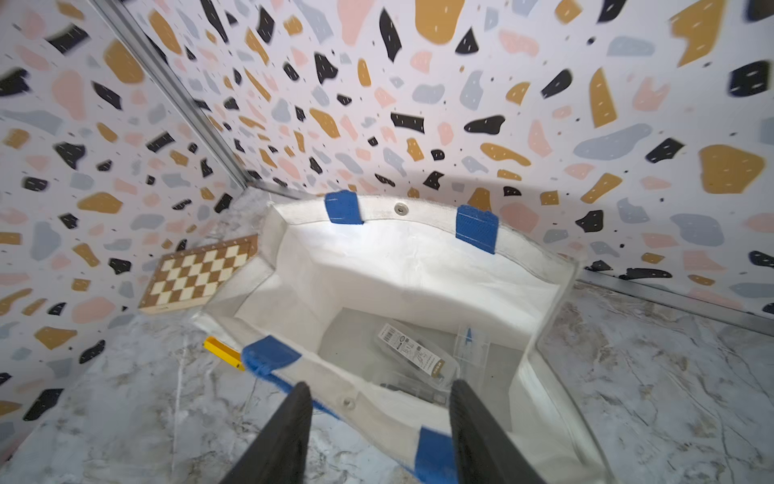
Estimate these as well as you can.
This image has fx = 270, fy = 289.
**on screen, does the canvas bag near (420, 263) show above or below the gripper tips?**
above

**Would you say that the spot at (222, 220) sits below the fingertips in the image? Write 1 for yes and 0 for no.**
0

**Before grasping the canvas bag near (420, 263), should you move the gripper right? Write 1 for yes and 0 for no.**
1

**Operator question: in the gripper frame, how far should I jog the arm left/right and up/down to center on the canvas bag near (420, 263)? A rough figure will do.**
right: 0.05 m, then down: 0.08 m

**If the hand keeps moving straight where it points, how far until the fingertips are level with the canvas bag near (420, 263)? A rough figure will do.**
approximately 0.22 m

